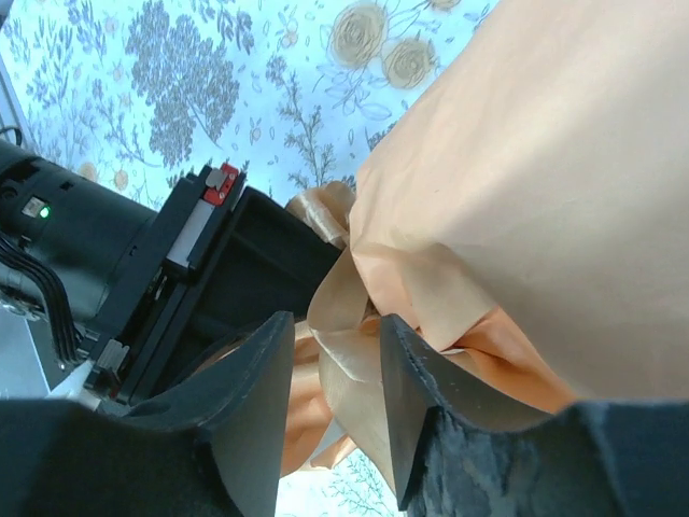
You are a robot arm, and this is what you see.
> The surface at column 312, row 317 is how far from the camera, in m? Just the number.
0.200
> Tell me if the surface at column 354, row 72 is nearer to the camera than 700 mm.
Yes
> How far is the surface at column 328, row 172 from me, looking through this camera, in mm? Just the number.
288
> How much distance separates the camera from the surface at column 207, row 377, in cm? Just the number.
8.9
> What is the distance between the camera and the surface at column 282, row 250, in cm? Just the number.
20.8
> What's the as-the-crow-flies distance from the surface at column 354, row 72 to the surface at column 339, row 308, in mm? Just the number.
150
